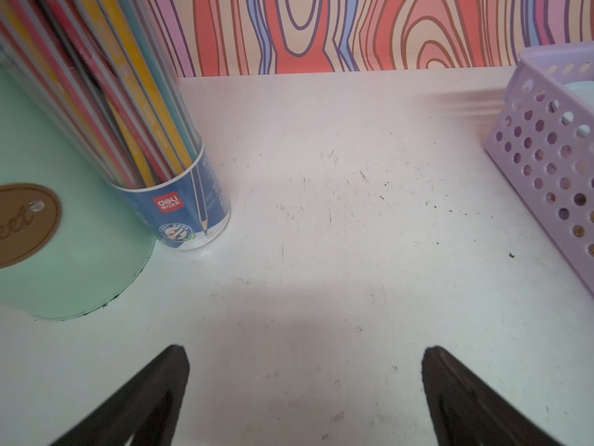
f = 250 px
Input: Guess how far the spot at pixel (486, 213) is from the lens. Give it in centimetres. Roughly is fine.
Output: 21
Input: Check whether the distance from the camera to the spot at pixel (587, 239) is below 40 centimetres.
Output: Yes
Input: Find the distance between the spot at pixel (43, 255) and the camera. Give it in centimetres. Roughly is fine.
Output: 14
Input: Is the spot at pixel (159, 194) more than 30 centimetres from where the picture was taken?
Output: No
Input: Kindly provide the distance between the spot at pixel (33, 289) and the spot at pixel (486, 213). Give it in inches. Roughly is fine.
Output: 13
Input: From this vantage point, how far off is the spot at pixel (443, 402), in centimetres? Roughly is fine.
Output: 8
